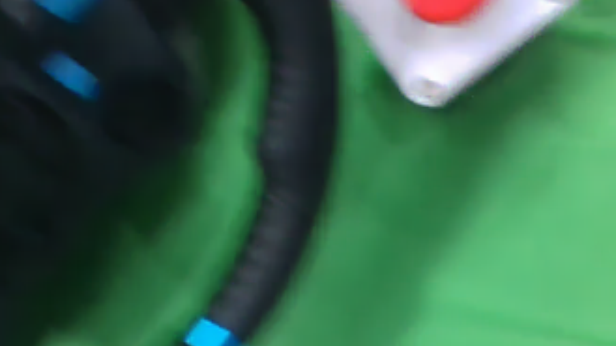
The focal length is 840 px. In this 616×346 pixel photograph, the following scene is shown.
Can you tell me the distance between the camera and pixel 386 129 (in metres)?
0.400

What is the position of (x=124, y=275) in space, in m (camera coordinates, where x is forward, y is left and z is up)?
(0.428, 0.094, -0.053)

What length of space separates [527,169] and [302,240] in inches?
4.87

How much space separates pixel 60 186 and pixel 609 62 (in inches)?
9.64

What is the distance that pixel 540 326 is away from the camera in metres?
0.401

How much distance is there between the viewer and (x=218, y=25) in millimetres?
405

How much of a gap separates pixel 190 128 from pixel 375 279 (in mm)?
146

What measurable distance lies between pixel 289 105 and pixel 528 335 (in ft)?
0.577

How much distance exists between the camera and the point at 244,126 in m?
0.410

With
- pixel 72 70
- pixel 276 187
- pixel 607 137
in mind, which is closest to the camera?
pixel 72 70

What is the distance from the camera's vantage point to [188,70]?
29.6 centimetres

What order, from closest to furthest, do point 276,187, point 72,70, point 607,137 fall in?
point 72,70 → point 276,187 → point 607,137

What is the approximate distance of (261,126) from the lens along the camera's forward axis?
1.047ft

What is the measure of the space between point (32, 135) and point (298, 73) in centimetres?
9.6

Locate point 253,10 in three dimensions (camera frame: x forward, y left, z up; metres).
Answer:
(0.295, 0.019, 0.056)

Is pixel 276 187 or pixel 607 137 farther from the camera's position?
pixel 607 137

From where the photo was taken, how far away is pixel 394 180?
1.321ft

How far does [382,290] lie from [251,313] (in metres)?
0.097

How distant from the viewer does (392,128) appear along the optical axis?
40.0cm

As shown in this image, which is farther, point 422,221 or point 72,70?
point 422,221

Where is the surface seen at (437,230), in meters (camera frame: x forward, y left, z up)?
(0.402, -0.061, -0.028)

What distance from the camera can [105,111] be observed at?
28.2 centimetres
